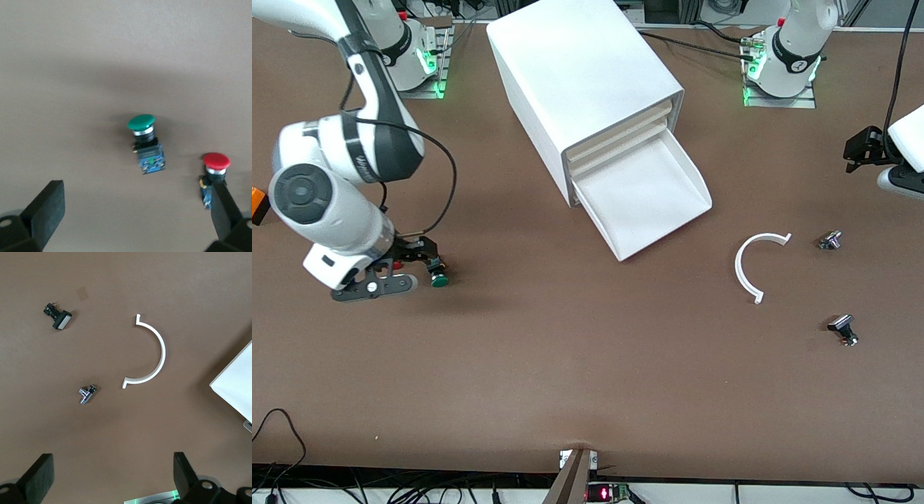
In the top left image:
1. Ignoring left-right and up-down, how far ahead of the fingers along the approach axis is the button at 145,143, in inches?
7.4 in from the fingertips.
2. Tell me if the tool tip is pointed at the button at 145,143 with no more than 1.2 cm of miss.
nope
